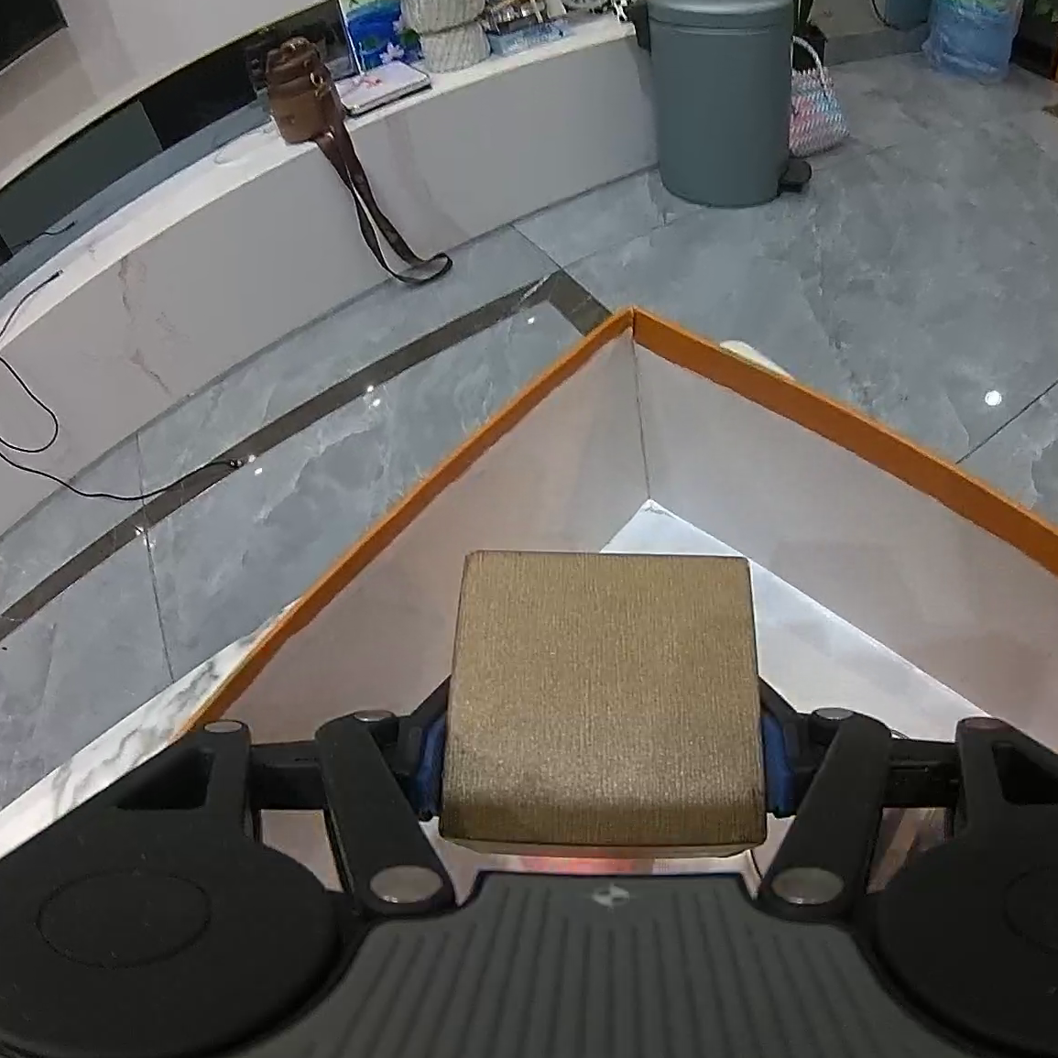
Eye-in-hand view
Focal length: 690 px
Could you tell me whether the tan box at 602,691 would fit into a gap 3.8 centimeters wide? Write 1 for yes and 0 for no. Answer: 0
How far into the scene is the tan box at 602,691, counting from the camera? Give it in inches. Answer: It's roughly 4.5 inches from the lens.
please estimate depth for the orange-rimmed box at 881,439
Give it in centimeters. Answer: Close to 18.6 centimeters.
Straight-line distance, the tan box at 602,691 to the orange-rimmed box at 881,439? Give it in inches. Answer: Close to 4.7 inches.
